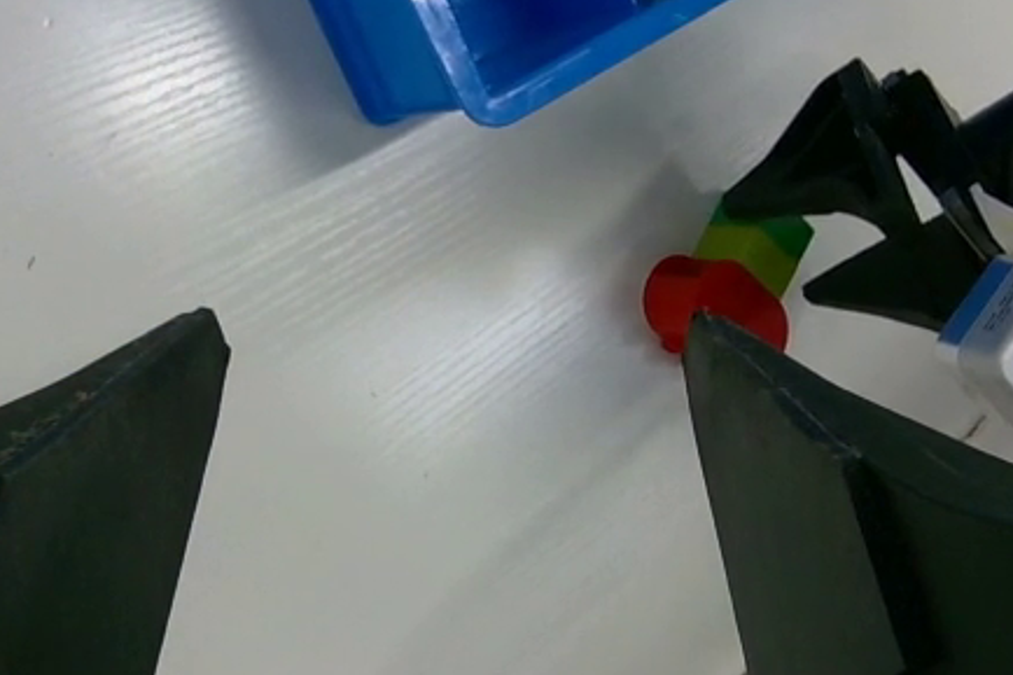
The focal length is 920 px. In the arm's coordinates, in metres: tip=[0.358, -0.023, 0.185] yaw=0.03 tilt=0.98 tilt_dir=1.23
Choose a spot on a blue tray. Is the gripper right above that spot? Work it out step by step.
Blue tray: at (437, 71)
Going straight down, the gripper lands at: (212, 288)
Gap right in the picture ≈ 0.047 m
Gap up in the picture ≈ 0.064 m
Picture right, in the arm's axes = (cos(yaw), sin(yaw)) = (cos(0.03), sin(0.03)) = (1.000, 0.030)
Picture up, in the arm's axes = (-sin(yaw), cos(yaw)) = (-0.030, 1.000)
Move = gap right * picture right + gap up * picture up = 0.047 * (1.000, 0.030) + 0.064 * (-0.030, 1.000) = (0.045, 0.065) m
Goal = tip + move = (0.358, -0.023) + (0.045, 0.065) = (0.403, 0.042) m
Distance to move = sqrt(0.045^2 + 0.065^2) = 0.079 m
Lined up (within 0.02 m)? 0.079 >= 0.02, so no
